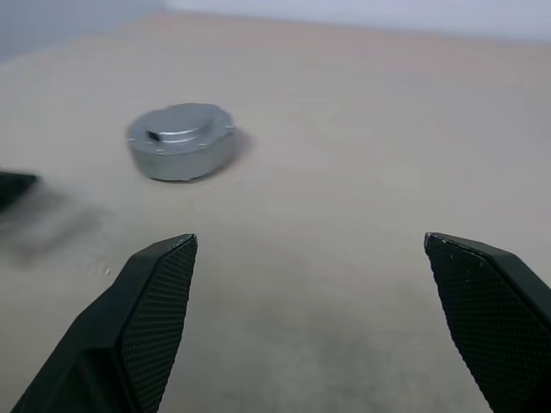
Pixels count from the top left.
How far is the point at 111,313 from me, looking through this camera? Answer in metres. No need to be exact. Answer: Around 0.06 metres
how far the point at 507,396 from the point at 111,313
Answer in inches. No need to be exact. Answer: Around 3 inches
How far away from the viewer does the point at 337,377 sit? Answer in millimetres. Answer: Around 150 millimetres
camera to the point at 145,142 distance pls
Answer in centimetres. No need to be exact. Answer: Around 27 centimetres
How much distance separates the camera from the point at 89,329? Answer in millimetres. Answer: Around 60 millimetres
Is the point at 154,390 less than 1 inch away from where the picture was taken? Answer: No
